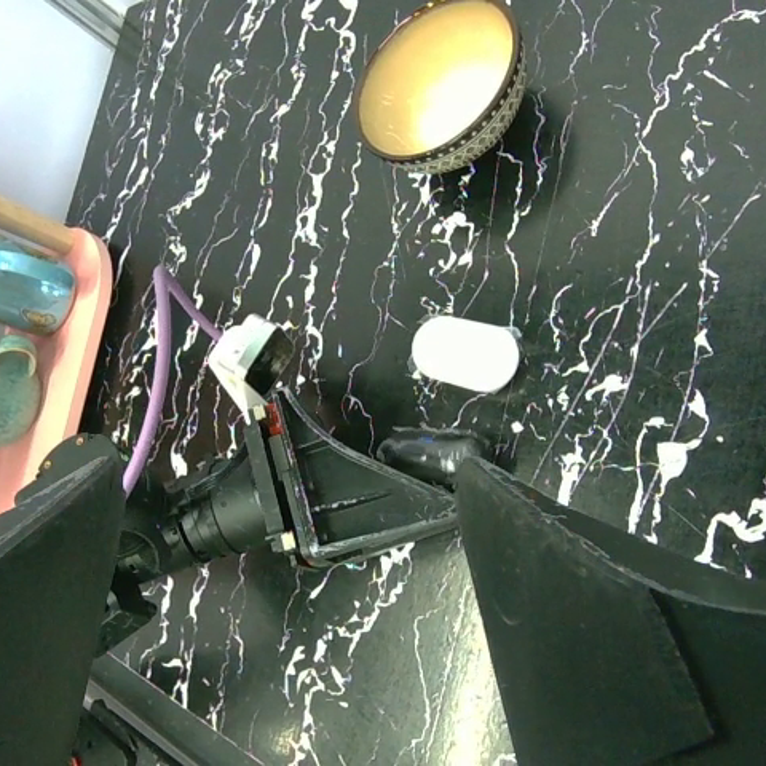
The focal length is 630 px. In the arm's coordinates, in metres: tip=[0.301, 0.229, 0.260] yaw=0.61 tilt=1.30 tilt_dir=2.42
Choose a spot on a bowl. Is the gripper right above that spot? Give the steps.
Bowl: at (439, 94)
Where the gripper would land: (586, 545)
Error right in the image ~ -0.038 m
Error up in the image ~ 0.298 m
Image right, in the arm's axes = (cos(yaw), sin(yaw)) = (cos(0.61), sin(0.61)) = (0.820, 0.573)
Image up, in the arm's axes = (-sin(yaw), cos(yaw)) = (-0.573, 0.820)
Move = error right * image right + error up * image up = -0.038 * (0.820, 0.573) + 0.298 * (-0.573, 0.820) = (-0.202, 0.223) m
Goal = tip + move = (0.301, 0.229) + (-0.202, 0.223) = (0.099, 0.452) m
Length of the move = sqrt((-0.202)**2 + 0.223**2) = 0.301 m
Lined up (within 0.02 m)? 0.301 >= 0.02, so no
